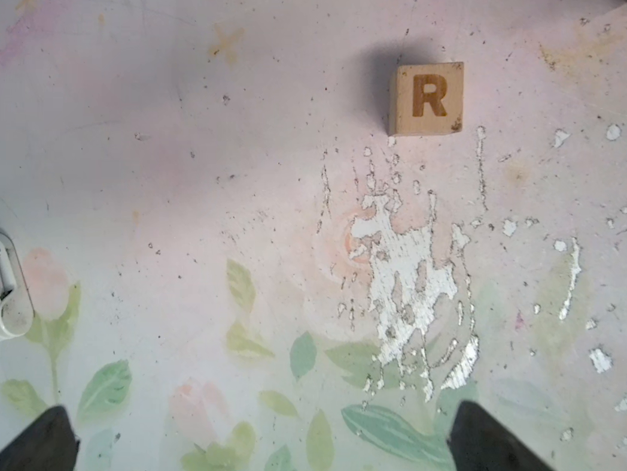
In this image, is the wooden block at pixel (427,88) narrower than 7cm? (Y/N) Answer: Y
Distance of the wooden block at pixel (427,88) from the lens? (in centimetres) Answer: 19cm
